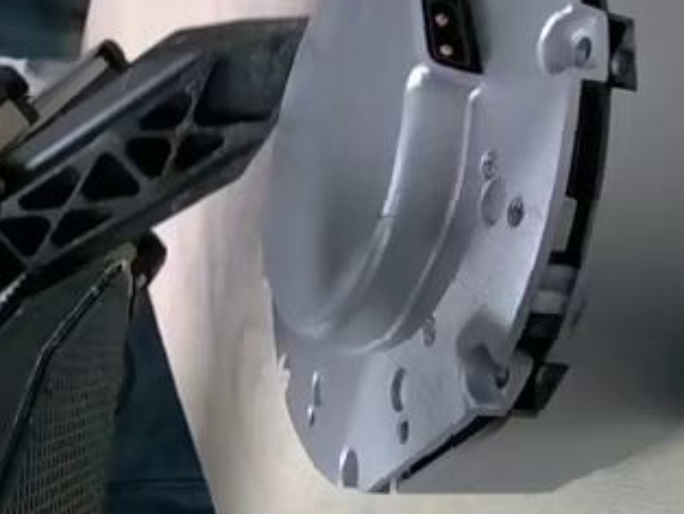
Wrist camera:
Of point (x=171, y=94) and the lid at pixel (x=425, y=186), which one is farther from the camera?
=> Point (x=171, y=94) is farther.
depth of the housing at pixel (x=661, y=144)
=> Looks like 80 mm.
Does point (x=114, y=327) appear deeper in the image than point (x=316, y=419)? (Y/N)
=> N
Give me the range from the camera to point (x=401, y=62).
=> 92 mm or so.
